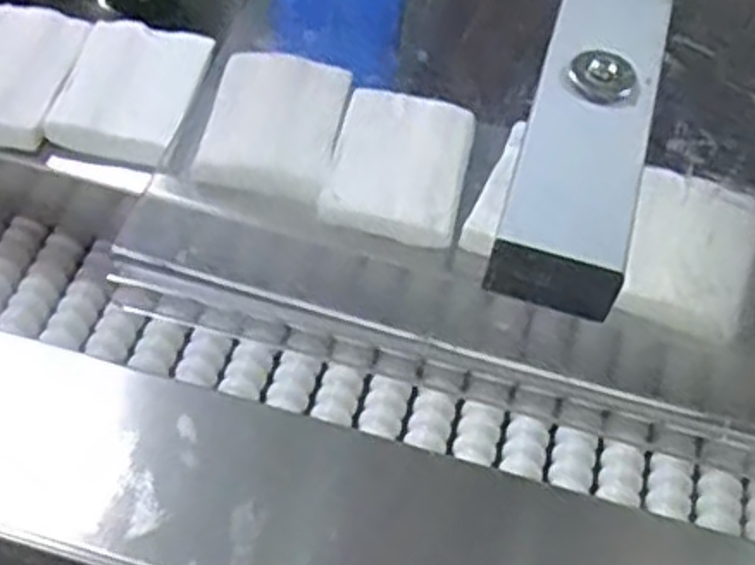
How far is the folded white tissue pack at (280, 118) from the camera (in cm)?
55.0
